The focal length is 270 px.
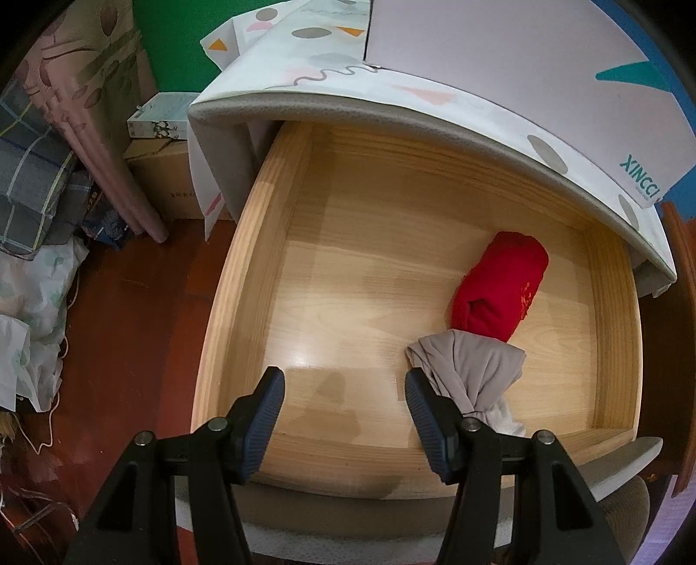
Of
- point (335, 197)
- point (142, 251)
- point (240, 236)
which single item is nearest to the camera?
point (240, 236)

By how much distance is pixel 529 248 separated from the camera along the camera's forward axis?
21.0 centimetres

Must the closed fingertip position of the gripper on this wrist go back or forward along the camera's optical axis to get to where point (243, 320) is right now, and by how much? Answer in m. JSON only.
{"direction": "forward", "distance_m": 0.025}

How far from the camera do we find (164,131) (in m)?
0.373

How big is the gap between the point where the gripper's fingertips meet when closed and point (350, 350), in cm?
8.2

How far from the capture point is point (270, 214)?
0.569 feet

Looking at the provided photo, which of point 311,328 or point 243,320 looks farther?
point 311,328

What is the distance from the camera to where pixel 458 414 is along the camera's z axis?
78mm

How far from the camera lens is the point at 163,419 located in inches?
18.12

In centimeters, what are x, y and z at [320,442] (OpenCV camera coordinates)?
(-1.8, 11.0, 18.2)

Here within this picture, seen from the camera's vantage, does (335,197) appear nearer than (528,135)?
No

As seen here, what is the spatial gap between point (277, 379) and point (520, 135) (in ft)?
0.606

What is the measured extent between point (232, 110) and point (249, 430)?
0.147 meters

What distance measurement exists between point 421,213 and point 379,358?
150mm

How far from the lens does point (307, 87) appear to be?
0.338ft

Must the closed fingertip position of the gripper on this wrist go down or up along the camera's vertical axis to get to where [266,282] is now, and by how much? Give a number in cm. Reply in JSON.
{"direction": "up", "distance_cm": 4.7}

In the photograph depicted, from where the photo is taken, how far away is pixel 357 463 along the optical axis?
0.139m

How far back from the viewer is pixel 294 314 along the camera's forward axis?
21.6cm

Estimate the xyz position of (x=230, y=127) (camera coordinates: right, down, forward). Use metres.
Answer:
(-0.069, -0.104, 0.128)

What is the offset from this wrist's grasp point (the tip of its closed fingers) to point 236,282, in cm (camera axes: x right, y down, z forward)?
(-6.1, -4.4, 1.3)

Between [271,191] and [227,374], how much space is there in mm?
120

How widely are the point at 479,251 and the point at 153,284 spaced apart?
0.680 m

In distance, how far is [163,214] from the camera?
56.2cm

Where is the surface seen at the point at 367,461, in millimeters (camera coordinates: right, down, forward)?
(15, 102, 145)

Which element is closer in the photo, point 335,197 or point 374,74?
point 374,74

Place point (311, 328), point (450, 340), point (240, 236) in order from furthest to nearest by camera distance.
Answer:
1. point (311, 328)
2. point (450, 340)
3. point (240, 236)

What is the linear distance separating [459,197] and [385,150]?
0.097m
